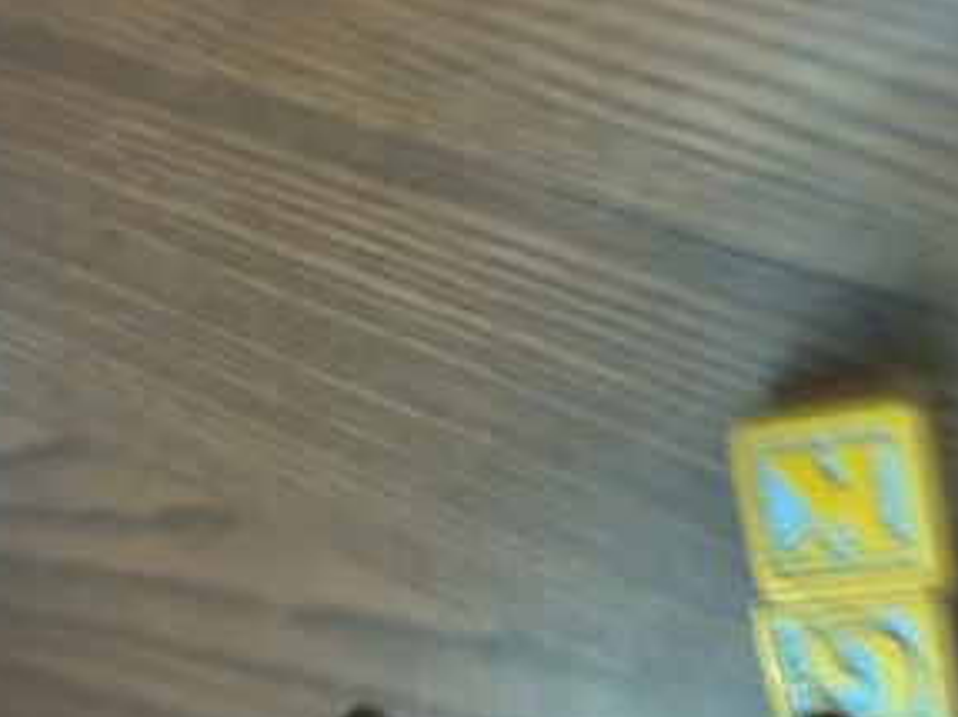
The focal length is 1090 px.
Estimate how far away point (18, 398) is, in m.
0.264
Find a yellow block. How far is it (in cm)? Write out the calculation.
Position in the image: (832, 461)
Edges: (743, 515), (938, 488)
Size in pixels = sqrt((938 - 743)^2 + (515 - 488)^2) = 197 px
Actual size: about 3.1 cm
Distance = focal length * actual size / size in pixels = 1090 * 3.1 / 197 = 17.2 cm
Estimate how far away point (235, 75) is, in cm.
23.0
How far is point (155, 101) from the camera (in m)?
0.238
